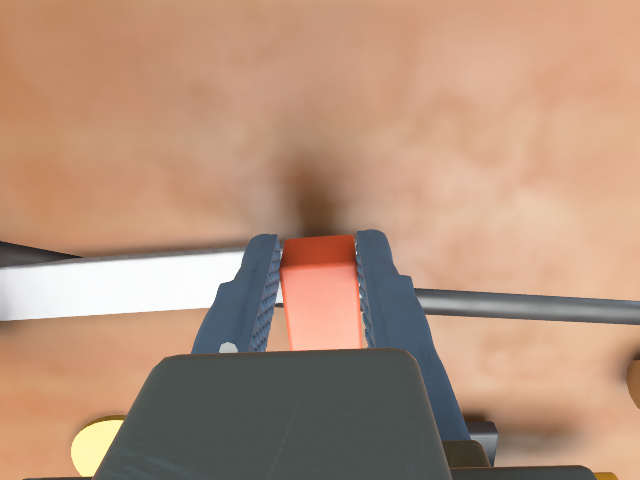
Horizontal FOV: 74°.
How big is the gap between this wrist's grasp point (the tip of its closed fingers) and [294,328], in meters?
0.032

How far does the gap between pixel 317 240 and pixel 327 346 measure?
0.044 meters

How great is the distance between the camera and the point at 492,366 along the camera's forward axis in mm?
234

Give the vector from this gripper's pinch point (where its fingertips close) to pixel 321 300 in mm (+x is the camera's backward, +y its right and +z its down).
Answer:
(4, 1, 19)

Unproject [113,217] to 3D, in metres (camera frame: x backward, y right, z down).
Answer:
(-0.202, -0.098, -0.011)

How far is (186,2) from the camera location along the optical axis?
0.165m

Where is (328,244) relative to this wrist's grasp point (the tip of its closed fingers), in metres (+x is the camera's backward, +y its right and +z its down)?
(-0.006, 0.004, -0.003)

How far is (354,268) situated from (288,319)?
1.35 inches

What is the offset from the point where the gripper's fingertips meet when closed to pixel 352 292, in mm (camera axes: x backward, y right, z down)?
(6, 13, 16)

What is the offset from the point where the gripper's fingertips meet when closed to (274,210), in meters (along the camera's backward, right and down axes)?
(-0.030, -0.021, -0.018)

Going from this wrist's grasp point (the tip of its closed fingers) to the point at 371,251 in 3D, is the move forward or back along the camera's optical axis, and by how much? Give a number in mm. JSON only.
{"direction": "back", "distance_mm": 23}

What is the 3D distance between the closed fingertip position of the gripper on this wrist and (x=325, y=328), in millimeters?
31

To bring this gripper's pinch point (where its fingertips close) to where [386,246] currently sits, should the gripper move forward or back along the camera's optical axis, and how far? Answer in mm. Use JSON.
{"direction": "back", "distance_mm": 19}

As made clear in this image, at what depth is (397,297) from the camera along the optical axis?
0.386 ft

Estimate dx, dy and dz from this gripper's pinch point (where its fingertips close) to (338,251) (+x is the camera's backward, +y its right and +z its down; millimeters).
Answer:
(1, 8, 0)

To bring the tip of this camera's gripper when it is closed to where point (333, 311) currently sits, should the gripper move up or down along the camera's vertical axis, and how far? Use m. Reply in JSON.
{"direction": "down", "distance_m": 0.024}

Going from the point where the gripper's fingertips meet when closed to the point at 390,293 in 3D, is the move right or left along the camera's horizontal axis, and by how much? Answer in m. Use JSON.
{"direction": "right", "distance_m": 0.020}

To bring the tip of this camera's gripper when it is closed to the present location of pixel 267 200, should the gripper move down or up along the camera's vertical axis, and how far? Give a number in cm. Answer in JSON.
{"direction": "up", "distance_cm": 2.3}

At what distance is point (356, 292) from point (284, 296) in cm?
2.8

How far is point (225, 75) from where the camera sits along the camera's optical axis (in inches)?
6.89
